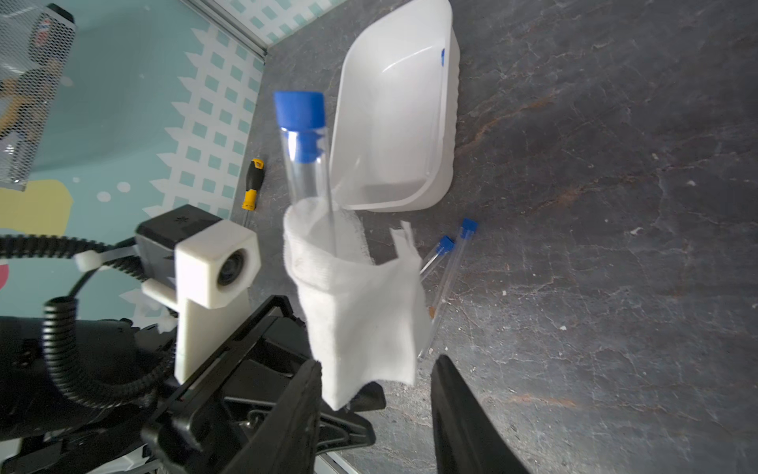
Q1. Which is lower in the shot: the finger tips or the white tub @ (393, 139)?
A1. the finger tips

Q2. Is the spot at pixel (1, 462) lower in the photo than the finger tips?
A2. yep

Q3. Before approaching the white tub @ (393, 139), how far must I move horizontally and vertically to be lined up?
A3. right by 2.7cm, up by 2.5cm

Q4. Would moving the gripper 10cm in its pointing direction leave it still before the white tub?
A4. yep

